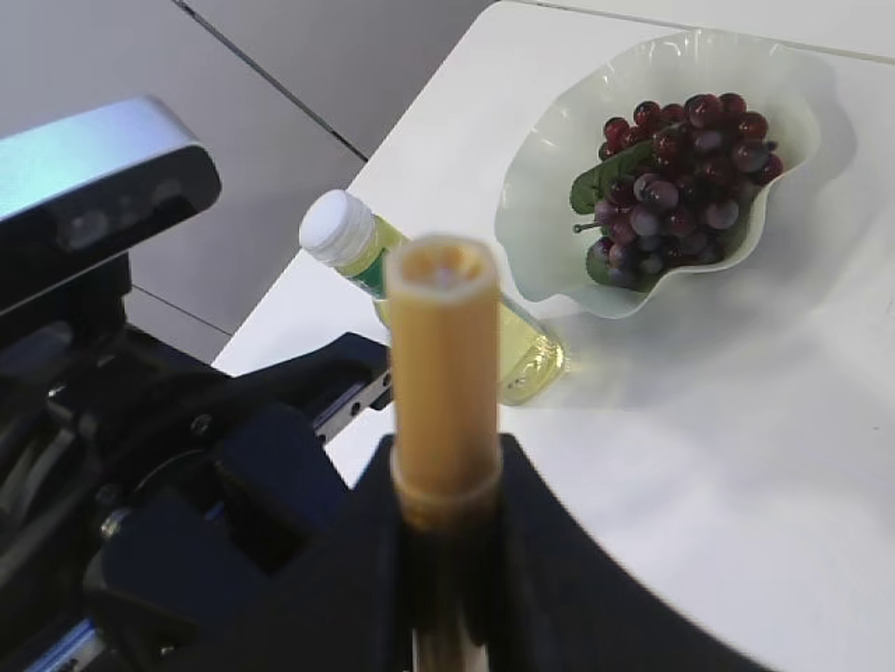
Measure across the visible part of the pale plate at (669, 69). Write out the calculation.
True span ≈ 21.8 cm
Opposite edges: (500, 243), (804, 99)
Span in the image = √((804 − 500)² + (243 − 99)²) = 336 px
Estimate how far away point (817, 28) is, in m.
0.486
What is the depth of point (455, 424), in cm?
8.0
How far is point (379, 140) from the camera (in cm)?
139.7
